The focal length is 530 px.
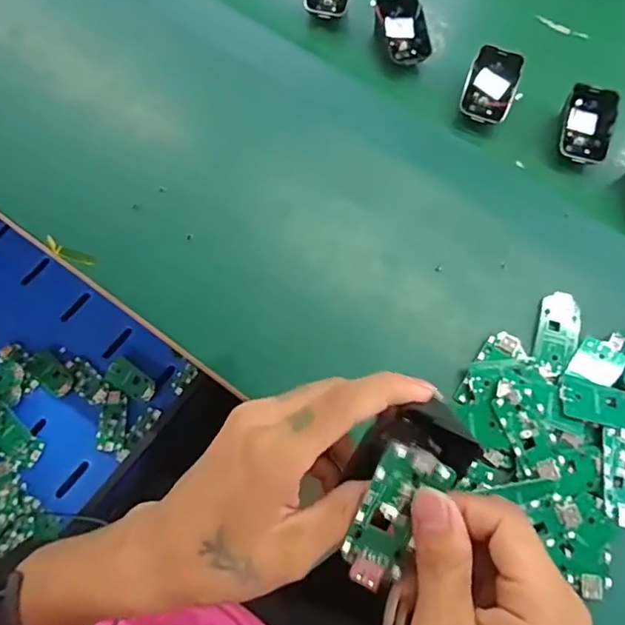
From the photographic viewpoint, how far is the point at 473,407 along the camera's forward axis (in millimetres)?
406

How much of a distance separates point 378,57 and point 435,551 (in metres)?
0.449

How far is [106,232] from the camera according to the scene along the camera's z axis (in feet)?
1.449

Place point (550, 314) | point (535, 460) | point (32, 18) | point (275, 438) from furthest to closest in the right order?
point (32, 18) > point (550, 314) > point (535, 460) > point (275, 438)

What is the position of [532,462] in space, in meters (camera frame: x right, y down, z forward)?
(0.155, 0.103, 0.394)

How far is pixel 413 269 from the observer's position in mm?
445

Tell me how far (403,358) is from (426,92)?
0.871ft

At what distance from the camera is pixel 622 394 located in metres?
0.408

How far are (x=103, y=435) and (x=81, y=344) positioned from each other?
0.365 ft

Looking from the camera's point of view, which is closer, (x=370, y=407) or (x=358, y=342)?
(x=370, y=407)

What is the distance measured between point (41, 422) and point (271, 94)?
44.3cm

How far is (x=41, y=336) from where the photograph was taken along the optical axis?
2.104ft

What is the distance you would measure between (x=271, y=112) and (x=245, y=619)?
0.454 meters

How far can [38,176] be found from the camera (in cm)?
44.7

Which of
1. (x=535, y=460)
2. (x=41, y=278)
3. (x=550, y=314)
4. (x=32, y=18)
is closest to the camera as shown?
(x=535, y=460)

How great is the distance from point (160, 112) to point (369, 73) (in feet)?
0.675

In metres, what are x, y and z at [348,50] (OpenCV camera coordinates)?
(0.036, -0.264, 0.511)

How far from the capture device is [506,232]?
455mm

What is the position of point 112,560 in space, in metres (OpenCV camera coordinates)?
(-0.093, 0.114, 0.260)

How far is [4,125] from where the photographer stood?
0.459 meters

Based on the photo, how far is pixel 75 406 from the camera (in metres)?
0.619

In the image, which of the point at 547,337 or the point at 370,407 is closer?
the point at 370,407

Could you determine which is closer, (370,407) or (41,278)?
(370,407)
